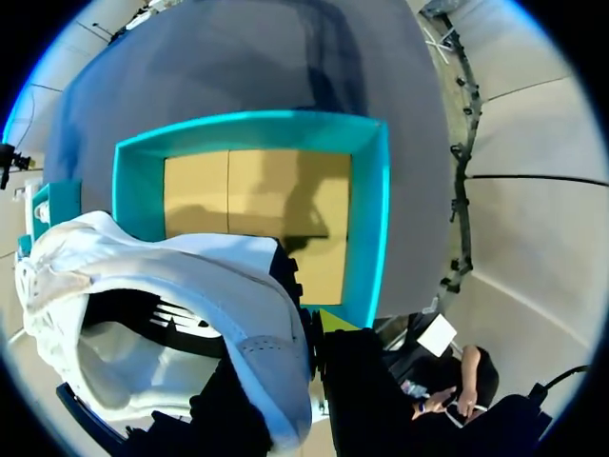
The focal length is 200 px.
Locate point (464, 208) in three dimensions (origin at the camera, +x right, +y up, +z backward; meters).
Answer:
(1.165, 0.181, -1.095)

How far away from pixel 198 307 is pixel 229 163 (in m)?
0.311

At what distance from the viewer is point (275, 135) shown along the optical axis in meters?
0.252

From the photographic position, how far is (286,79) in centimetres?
29.9

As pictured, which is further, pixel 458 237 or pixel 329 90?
pixel 458 237

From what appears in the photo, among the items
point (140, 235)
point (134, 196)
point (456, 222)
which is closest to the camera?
point (134, 196)

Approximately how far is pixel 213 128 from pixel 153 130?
88 millimetres

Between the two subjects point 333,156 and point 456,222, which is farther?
point 456,222

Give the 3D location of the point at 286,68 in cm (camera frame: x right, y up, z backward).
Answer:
(-3.1, 32.1, -29.4)

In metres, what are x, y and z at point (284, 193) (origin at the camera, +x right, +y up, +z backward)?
(-0.030, 0.067, -0.336)

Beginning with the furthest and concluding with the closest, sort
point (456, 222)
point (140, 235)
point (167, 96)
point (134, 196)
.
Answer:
point (456, 222) → point (167, 96) → point (140, 235) → point (134, 196)

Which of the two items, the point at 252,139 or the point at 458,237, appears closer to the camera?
the point at 252,139

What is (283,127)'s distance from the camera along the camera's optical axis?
218 mm

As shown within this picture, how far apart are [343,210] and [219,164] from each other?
0.777 ft

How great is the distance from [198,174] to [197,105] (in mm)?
150

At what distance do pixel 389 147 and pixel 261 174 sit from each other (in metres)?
0.241

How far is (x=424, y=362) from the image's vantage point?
0.701m

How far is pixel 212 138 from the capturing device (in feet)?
0.794

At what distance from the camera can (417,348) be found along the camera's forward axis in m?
0.702

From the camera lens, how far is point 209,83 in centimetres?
29.2

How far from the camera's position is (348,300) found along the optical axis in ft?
1.073

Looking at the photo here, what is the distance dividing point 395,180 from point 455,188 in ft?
3.801

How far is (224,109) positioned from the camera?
1.004ft
